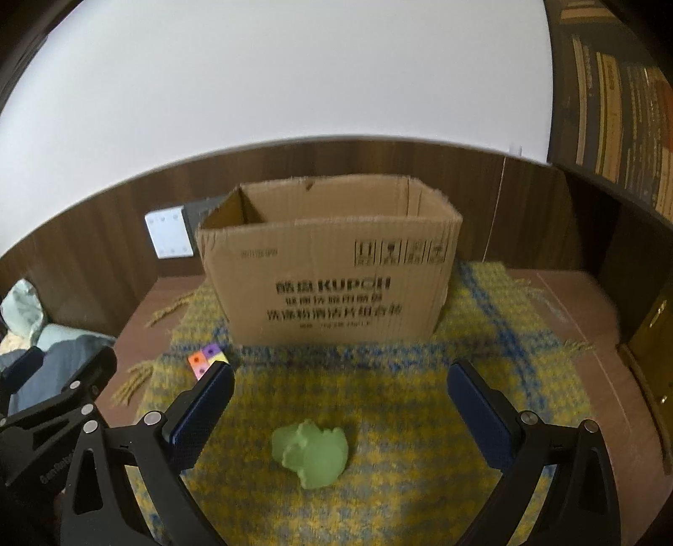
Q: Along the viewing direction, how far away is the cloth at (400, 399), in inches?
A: 9.1in
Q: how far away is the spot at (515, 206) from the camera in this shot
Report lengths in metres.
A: 0.347m
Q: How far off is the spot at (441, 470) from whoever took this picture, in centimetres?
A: 17.0cm
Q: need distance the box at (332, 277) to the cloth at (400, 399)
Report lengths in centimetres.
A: 13.4cm
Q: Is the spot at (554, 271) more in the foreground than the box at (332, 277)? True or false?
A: False
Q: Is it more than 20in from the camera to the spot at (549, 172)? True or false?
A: False
